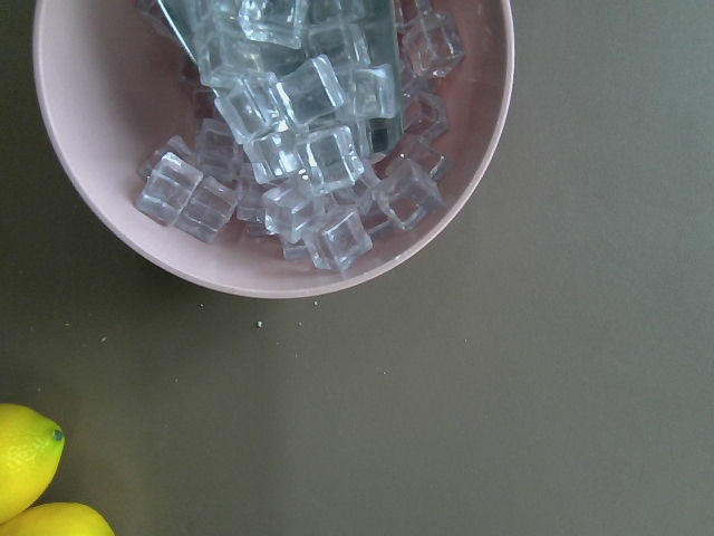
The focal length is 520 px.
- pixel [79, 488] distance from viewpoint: 332 mm
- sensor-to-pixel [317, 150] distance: 224 mm
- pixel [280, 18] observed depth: 216 mm
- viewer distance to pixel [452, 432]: 327 mm
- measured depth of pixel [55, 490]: 332 mm
